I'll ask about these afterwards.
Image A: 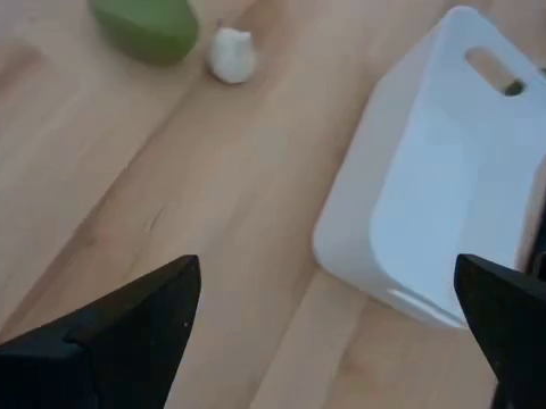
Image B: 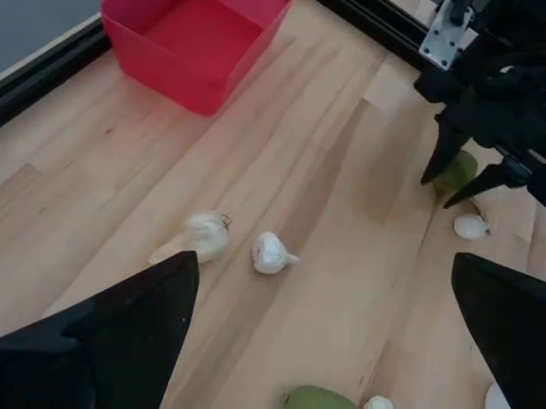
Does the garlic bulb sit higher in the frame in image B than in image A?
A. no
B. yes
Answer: A
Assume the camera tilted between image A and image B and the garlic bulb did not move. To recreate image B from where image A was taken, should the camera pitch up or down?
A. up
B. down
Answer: A
